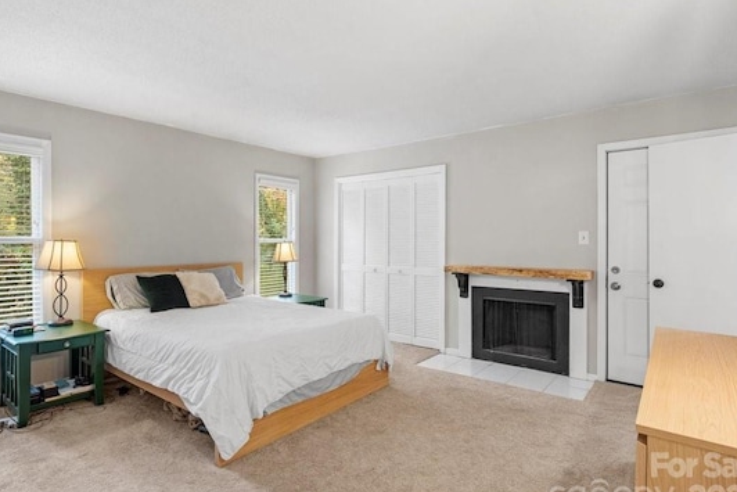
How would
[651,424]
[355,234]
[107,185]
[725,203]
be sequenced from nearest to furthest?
[651,424] < [725,203] < [107,185] < [355,234]

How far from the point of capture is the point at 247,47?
8.25 feet

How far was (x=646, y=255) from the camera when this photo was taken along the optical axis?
143 inches

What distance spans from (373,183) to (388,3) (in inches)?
131

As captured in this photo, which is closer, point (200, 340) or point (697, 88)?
point (200, 340)

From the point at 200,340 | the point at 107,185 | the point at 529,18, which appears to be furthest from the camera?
the point at 107,185

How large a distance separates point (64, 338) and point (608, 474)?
348 centimetres

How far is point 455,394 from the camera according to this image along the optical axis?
11.5ft

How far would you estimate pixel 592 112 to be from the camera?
12.7 feet

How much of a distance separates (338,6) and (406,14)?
13.7 inches

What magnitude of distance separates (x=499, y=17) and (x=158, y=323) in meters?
2.96

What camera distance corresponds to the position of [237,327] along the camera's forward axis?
2959 mm

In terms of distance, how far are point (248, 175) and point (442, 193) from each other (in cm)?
225

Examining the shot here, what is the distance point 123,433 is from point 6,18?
2.46 m

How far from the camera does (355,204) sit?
18.2 feet

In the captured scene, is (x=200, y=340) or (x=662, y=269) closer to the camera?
(x=200, y=340)

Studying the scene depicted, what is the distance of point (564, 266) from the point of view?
4042mm

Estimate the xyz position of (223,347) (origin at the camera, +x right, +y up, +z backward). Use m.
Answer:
(-0.83, -0.58, -2.44)

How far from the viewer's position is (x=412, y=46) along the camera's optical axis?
8.27 ft

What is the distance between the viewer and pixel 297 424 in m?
2.80

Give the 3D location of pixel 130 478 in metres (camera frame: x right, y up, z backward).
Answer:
(-1.24, -1.21, -2.21)

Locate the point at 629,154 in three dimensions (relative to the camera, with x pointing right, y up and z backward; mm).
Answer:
(2183, 771, -3701)

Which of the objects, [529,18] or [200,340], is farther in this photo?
[200,340]
